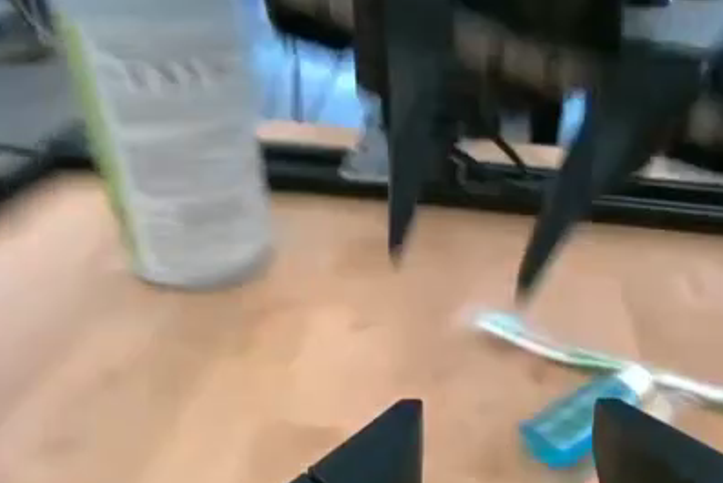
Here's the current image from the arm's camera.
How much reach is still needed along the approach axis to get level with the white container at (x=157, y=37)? The white container at (x=157, y=37) is 266 mm ahead.
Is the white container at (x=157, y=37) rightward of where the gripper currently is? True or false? False
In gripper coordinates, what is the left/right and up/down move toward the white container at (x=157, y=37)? Move 176 mm to the left and 90 mm up.
